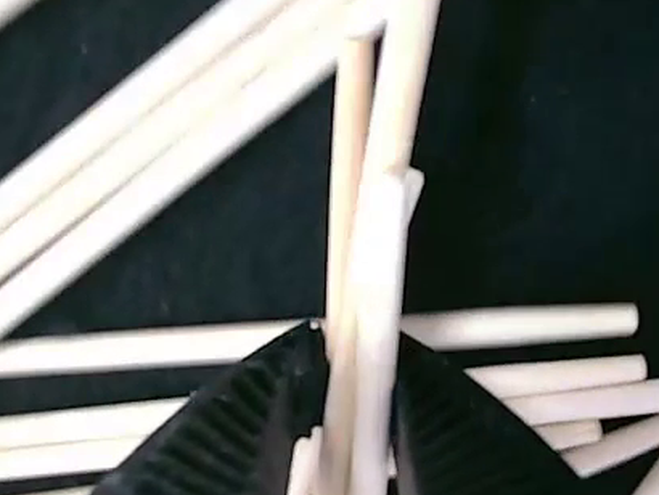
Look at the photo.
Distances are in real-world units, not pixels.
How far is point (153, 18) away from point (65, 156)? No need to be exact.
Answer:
Around 28 mm.
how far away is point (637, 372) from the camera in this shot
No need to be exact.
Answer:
I'd say 137 mm.
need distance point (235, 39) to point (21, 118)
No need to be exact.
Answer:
Best guess: 40 mm.
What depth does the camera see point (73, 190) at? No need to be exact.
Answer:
132 mm from the camera.
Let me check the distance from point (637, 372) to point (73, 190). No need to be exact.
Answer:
About 109 mm apart.
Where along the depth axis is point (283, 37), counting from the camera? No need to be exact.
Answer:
Roughly 124 mm.
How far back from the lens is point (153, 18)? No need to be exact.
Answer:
125 mm.
